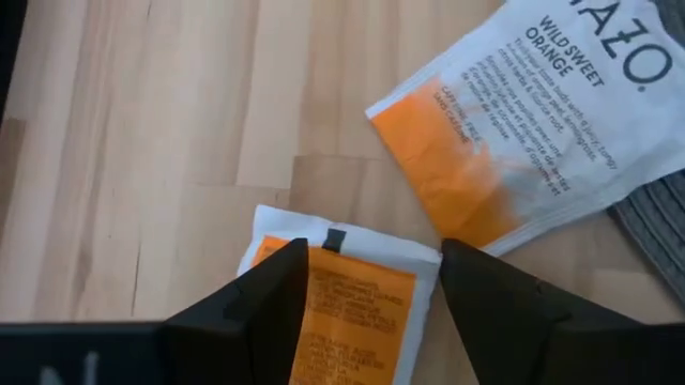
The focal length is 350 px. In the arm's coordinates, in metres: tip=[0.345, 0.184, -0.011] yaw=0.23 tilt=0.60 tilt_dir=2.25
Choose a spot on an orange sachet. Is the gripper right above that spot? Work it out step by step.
Orange sachet: at (340, 322)
Where the gripper would land: (377, 256)
Error right in the image ≈ -0.010 m
Error up in the image ≈ -0.019 m
Image right, in the arm's axes = (cos(yaw), sin(yaw)) = (cos(0.23), sin(0.23)) = (0.974, 0.228)
Image up, in the arm's axes = (-sin(yaw), cos(yaw)) = (-0.228, 0.974)
Move = error right · image right + error up · image up = -0.010 · (0.974, 0.228) + (-0.019) · (-0.228, 0.974) = (-0.005, -0.021) m
New position = tip + move = (0.345, 0.184) + (-0.005, -0.021) = (0.340, 0.163) m
Distance to move = √((-0.005)² + (-0.021)²) = 0.022 m
Lined up (within 0.02 m)? 0.022 ≥ 0.02, so no
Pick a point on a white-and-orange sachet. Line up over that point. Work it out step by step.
White-and-orange sachet: at (535, 119)
Where the gripper would land: (377, 256)
Error right in the image ≈ 0.046 m
Error up in the image ≈ 0.035 m
Image right, in the arm's axes = (cos(yaw), sin(yaw)) = (cos(0.23), sin(0.23)) = (0.974, 0.228)
Image up, in the arm's axes = (-sin(yaw), cos(yaw)) = (-0.228, 0.974)
Move = error right · image right + error up · image up = 0.046 · (0.974, 0.228) + 0.035 · (-0.228, 0.974) = (0.037, 0.045) m
New position = tip + move = (0.345, 0.184) + (0.037, 0.045) = (0.382, 0.229) m
Distance to move = √(0.037² + 0.045²) = 0.058 m
Lined up already (within 0.02 m)? 0.058 ≥ 0.02, so no
